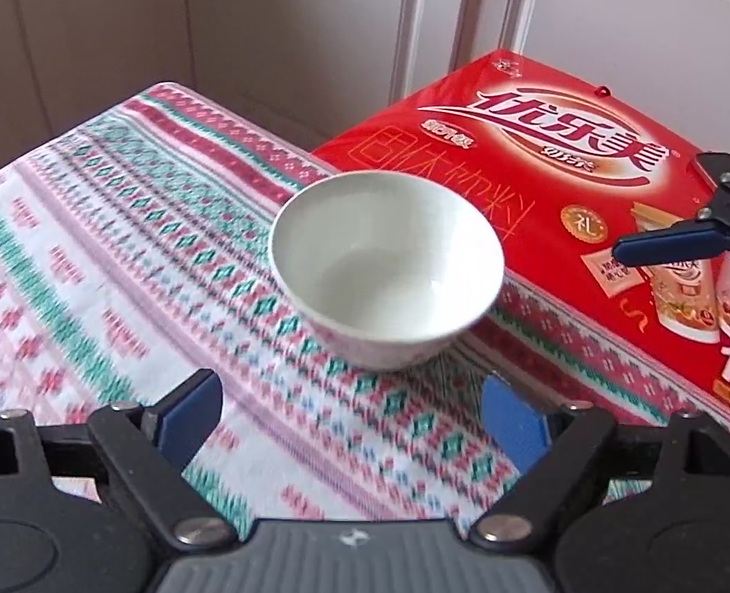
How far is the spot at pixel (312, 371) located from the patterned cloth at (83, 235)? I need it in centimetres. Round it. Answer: Close to 18 cm.
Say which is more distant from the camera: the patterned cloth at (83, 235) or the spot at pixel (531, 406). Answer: It would be the patterned cloth at (83, 235).
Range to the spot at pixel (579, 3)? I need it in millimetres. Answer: Around 544 mm.
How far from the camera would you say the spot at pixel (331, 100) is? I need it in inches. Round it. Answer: About 36 in.
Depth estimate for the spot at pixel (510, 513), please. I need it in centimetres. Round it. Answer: Depth: 7 cm.
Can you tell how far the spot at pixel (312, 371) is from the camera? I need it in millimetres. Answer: Its depth is about 260 mm.
